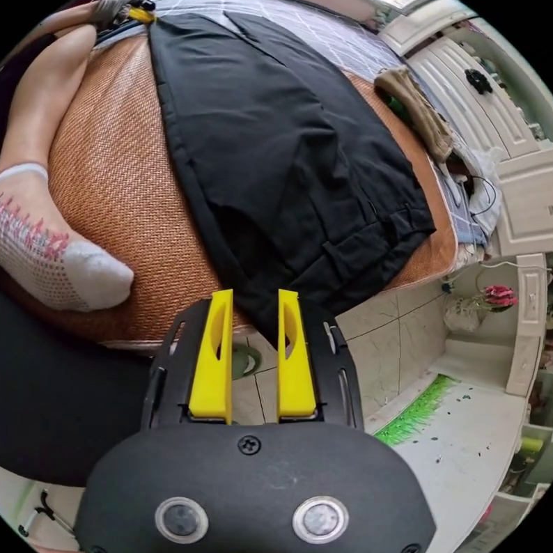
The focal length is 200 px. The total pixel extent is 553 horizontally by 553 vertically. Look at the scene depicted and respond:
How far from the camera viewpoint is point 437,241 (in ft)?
1.152

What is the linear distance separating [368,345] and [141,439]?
1008 mm

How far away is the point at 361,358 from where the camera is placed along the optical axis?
83.7 centimetres

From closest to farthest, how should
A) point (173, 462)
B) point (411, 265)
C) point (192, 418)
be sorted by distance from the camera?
point (173, 462), point (192, 418), point (411, 265)

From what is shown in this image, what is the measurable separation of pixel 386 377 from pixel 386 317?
0.345m

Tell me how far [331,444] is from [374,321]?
0.989m

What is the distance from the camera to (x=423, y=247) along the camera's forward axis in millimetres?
314

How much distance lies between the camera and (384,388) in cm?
91.6

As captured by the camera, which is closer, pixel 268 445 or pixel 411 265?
pixel 268 445

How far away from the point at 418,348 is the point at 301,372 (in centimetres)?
145.6

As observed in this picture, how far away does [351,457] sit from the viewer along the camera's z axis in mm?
37

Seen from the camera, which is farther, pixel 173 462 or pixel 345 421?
pixel 345 421

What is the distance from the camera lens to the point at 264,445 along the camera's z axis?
40mm

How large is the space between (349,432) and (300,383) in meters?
0.026

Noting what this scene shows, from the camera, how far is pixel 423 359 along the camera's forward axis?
111.9cm

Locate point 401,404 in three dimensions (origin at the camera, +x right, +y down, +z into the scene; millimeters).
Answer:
(836, 805, 952)

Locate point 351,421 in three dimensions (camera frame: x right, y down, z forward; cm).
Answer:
(2.6, 4.8, 5.2)

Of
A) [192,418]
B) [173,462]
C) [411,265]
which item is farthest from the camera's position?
[411,265]

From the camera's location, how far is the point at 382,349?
0.905 m

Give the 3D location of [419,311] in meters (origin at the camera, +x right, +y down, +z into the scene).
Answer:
(0.959, 0.209, 1.098)

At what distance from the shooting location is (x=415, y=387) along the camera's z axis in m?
1.058
